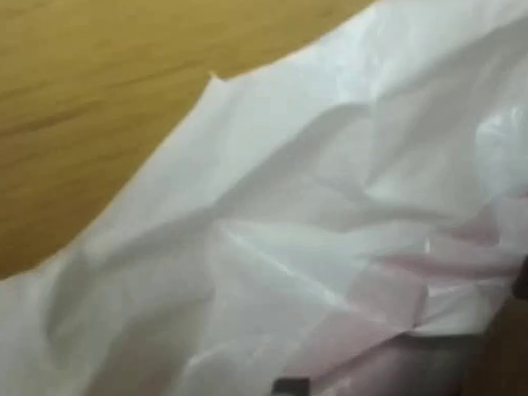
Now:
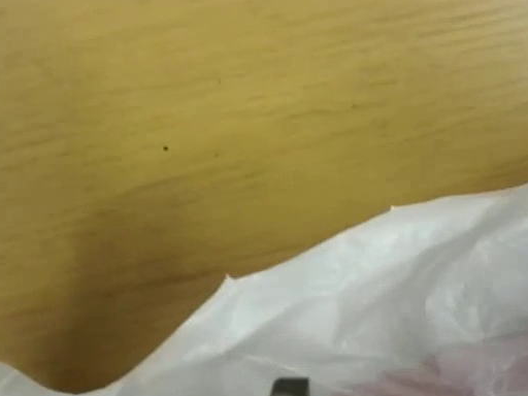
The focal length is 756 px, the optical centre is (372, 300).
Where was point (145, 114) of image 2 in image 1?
out of view
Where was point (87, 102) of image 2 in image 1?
out of view
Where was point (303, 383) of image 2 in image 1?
on the gripper
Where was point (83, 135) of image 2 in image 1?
out of view
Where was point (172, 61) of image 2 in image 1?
out of view
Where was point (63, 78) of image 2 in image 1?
out of view
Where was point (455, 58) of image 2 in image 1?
out of view
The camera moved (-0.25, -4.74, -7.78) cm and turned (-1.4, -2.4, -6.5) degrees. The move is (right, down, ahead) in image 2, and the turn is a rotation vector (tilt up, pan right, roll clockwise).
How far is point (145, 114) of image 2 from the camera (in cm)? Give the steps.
Same point in image 1: out of view, so can't triangulate
Depth by eye ≈ 24.9 cm
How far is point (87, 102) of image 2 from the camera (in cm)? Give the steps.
Same point in image 1: out of view, so can't triangulate
Depth by eye ≈ 24.6 cm
